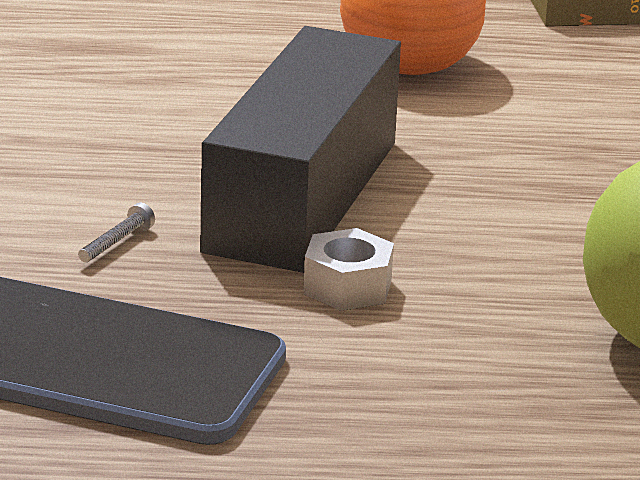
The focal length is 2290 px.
Say the depth of the nut at (348, 269). -> 87.3 centimeters
What's the depth to pixel (211, 111)? -> 103.3 centimeters
Estimate depth: the bolt at (133, 222). -> 92.1 centimeters
Estimate the real-world distance between the block at (298, 147) and the bolt at (133, 222). -> 7.8 centimeters
What's the z-distance of the block at (298, 147) from the camera? -> 89.1 centimeters
Pixel (149, 85) — depth? -> 105.5 centimeters
Need depth of pixel (106, 233) from the camera. -> 91.0 centimeters
